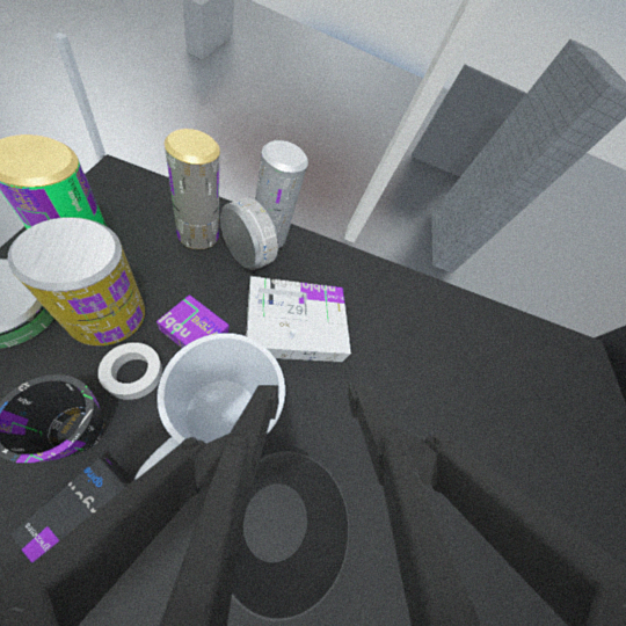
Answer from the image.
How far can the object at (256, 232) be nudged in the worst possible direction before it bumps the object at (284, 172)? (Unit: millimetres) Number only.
6
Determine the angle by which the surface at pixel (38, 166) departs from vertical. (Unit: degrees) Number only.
90
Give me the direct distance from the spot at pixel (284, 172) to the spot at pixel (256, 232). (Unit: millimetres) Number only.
71
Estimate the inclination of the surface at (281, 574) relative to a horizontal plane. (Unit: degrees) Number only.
53
